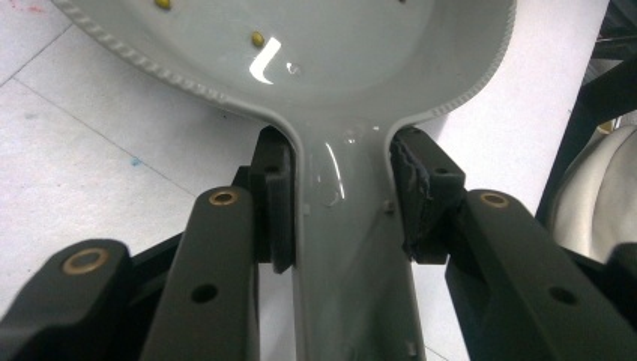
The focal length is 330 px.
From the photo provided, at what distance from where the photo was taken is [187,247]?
61 millimetres

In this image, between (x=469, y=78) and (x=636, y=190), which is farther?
(x=636, y=190)

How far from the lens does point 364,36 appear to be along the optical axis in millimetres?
135

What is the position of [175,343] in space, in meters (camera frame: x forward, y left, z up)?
(0.045, 0.020, -0.022)

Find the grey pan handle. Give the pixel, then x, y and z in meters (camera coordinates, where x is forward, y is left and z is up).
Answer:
(349, 247), at (0.086, -0.008, -0.018)

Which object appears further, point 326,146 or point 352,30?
point 352,30

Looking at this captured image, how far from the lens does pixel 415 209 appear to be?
0.082m

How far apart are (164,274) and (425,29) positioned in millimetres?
142

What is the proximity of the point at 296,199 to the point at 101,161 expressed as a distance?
0.066 meters

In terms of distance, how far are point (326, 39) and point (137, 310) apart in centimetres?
11.0

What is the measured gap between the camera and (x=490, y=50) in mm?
119

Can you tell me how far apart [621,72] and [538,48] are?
0.994 feet

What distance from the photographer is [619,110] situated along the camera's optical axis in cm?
38.9

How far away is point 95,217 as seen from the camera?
0.099m

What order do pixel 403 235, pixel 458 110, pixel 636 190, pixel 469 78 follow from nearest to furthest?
pixel 403 235, pixel 469 78, pixel 458 110, pixel 636 190

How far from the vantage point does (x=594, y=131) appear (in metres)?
0.373

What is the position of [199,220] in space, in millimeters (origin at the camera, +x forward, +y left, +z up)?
(68, 25, -8)

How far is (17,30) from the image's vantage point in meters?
0.101
